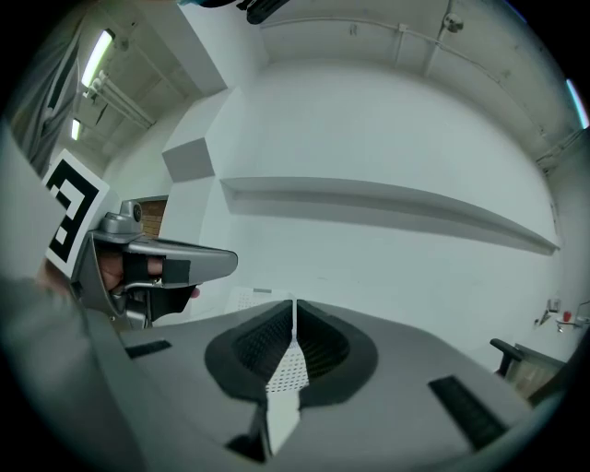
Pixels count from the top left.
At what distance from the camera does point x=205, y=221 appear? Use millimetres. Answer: Maybe 612 mm.
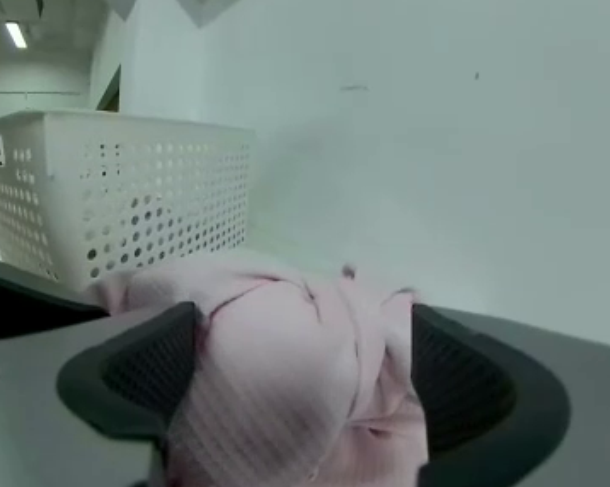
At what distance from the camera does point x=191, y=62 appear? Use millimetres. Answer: Maybe 626 mm.
